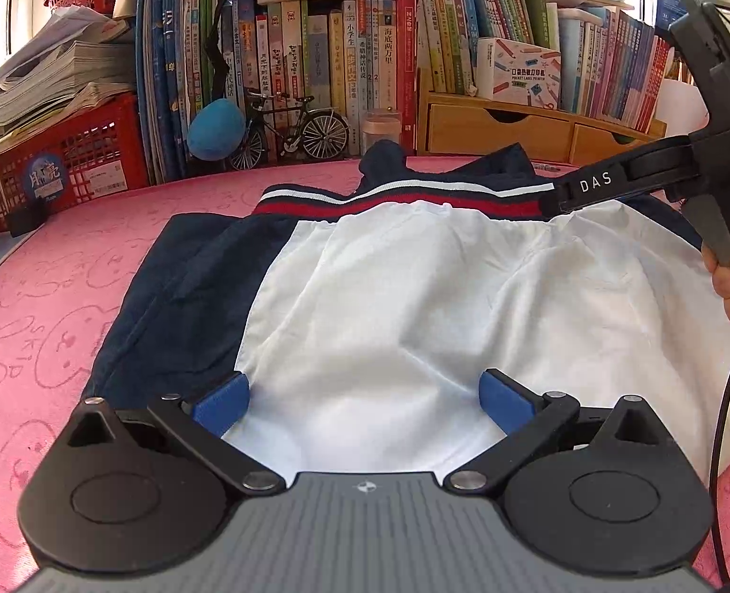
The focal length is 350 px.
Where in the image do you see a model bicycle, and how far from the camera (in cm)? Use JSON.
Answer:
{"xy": [296, 131], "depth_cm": 41.6}

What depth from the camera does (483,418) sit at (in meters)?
0.13

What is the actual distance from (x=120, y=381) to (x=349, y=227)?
143 mm

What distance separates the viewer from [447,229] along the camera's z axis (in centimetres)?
18.2

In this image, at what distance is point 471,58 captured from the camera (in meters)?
0.42

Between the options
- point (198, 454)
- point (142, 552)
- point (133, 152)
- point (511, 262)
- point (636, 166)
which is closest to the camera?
point (142, 552)

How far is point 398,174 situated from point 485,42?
30.9 centimetres

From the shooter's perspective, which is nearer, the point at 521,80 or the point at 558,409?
the point at 558,409

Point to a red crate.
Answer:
(68, 169)

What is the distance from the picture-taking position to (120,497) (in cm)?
4.5

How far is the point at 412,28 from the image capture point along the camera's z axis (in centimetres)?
34.1

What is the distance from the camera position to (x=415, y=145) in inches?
17.37

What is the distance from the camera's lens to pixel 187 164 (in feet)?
1.28

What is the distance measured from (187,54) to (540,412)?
1.551 feet

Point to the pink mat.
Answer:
(59, 315)

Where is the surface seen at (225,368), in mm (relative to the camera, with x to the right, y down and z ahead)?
(-64, 33, 152)

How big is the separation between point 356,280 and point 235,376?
69mm

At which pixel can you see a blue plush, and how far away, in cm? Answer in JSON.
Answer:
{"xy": [215, 131], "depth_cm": 35.1}

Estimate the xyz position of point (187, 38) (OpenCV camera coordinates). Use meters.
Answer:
(-0.213, -0.307, 0.301)

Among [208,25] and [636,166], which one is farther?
[208,25]

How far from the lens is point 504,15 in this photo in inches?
15.04
